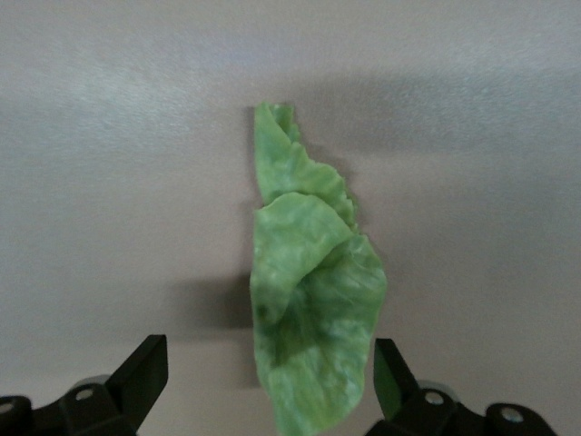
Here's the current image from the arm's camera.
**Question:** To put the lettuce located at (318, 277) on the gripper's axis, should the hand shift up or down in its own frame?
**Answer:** Up.

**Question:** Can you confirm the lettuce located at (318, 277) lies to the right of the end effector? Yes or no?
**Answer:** Yes.

